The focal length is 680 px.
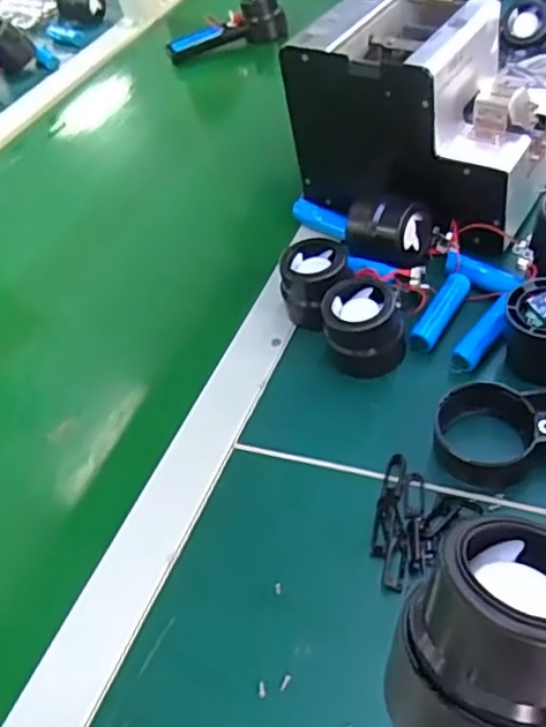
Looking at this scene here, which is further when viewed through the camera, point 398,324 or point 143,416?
point 143,416

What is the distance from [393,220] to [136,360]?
79.3 cm

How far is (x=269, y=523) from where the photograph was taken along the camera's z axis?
0.406 m

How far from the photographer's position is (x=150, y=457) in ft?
4.248

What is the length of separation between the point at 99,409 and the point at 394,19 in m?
0.872

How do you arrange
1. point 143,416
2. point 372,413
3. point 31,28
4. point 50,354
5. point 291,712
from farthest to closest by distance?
1. point 143,416
2. point 50,354
3. point 31,28
4. point 372,413
5. point 291,712

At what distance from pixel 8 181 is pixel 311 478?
723 millimetres

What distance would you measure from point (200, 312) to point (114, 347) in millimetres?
153

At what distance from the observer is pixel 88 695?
14.62 inches

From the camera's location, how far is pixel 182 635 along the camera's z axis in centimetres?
36.8

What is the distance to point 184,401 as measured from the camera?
1.300 m

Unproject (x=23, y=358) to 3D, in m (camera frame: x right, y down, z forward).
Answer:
(-0.380, -0.011, 1.120)

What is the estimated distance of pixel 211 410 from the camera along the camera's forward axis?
1.599 feet

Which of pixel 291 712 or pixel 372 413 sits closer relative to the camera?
pixel 291 712

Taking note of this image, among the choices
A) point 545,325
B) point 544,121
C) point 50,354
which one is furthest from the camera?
point 50,354

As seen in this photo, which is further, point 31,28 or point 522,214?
point 31,28

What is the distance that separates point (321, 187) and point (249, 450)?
0.237 m

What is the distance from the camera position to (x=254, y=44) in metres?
0.860

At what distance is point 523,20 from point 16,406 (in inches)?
36.21

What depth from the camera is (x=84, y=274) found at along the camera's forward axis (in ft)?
3.581

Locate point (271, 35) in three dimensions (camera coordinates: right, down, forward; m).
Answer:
(0.000, -0.419, 0.854)

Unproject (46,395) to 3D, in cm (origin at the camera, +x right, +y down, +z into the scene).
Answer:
(-35.9, 4.8, 116.5)

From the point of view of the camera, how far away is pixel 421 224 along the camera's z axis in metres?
0.502
